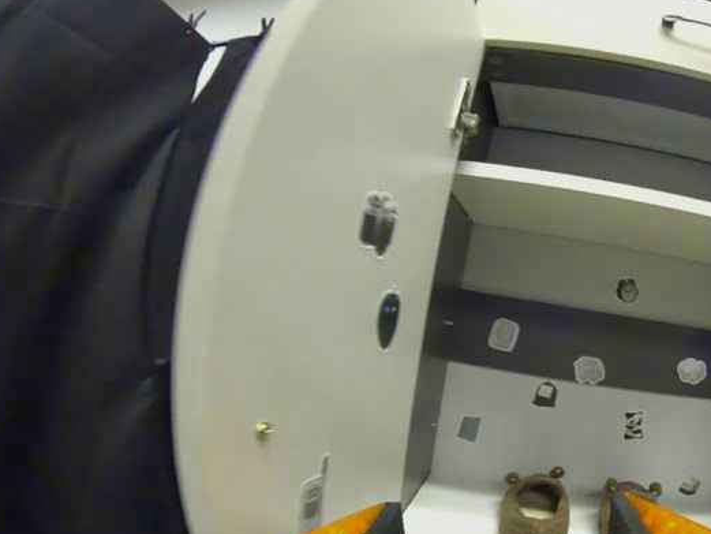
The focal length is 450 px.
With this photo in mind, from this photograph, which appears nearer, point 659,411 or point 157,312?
point 659,411

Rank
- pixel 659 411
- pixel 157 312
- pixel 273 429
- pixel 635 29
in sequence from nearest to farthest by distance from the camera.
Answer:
pixel 273 429 < pixel 635 29 < pixel 659 411 < pixel 157 312

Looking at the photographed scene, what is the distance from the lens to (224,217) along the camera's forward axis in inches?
5.78

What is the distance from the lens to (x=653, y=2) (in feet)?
1.114

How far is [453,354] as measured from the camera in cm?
63.0

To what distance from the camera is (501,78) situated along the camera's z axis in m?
0.478

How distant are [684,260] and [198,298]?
2.123ft

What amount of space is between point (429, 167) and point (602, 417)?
19.40 inches

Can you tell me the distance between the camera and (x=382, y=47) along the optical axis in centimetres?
21.9

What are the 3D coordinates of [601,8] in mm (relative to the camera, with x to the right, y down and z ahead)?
(239, -349, 360)

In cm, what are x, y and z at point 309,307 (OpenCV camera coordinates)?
(-2.3, 2.1, 20.7)

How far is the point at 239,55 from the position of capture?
1098mm

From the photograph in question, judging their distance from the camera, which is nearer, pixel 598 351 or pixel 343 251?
pixel 343 251

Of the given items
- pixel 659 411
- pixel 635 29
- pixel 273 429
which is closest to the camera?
pixel 273 429

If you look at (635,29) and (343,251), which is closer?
(343,251)

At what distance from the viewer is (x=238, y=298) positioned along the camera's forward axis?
0.521 feet

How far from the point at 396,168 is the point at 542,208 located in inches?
10.46

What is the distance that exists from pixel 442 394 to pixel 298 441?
469mm

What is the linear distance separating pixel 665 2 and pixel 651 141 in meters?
0.265

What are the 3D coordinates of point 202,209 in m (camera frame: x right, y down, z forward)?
(-0.056, -0.023, 0.149)

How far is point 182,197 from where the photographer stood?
39.04 inches

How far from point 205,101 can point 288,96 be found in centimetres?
107.8

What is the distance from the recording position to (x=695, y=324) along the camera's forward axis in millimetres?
491
